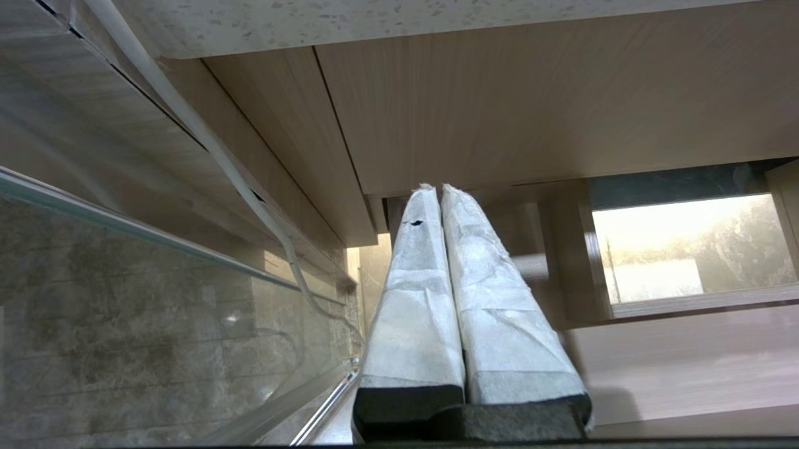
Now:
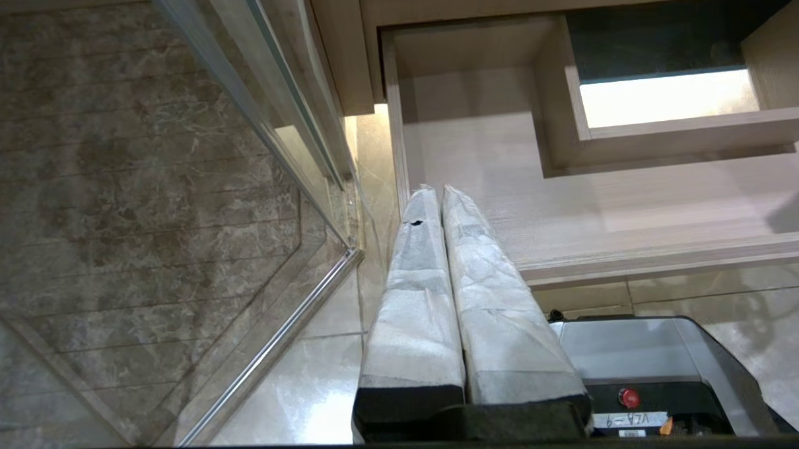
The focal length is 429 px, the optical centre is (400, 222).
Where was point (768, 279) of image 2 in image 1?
hidden
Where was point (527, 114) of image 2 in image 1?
[541, 256]
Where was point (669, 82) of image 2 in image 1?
[689, 210]
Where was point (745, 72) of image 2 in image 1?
[770, 203]
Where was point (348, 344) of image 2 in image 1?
out of view
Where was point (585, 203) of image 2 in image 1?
[602, 355]
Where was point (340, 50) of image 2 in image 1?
[345, 218]
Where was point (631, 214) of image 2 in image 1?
[651, 368]
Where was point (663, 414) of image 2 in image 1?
out of view
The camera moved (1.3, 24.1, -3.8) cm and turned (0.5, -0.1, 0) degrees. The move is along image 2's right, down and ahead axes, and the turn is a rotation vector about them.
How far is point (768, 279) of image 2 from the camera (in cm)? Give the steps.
Same point in image 1: hidden, so can't triangulate
Depth by eye ~ 90.3 cm
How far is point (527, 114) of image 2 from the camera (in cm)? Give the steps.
Same point in image 1: (541, 256)
Lens distortion: small
Without the rotation = (541, 256) rotated by (-0.5, 0.1, 0) degrees = (542, 260)
Disparity in y = 260 - 114 = 146 px
Pixels from centre = 260 - 222 = 38 px
Depth = (focal length * move down - pixels from centre * move ahead) / disparity = (429 * 24.1 - 38 * (-3.8)) / 146 = (10338.9 - (-144.4)) / 146 = 10483.3 / 146 = 71.8 cm
